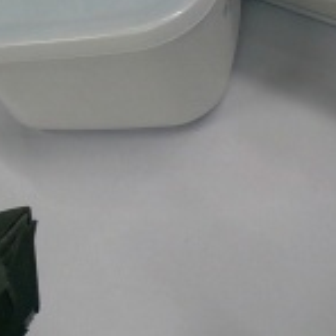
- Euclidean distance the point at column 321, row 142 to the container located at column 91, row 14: 10.8 cm.
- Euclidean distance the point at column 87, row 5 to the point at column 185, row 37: 4.2 cm.
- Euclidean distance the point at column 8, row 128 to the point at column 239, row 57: 12.8 cm.
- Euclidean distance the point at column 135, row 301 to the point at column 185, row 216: 4.1 cm.
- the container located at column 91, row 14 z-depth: 19.9 cm.
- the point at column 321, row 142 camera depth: 21.2 cm.
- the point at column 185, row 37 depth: 19.5 cm.
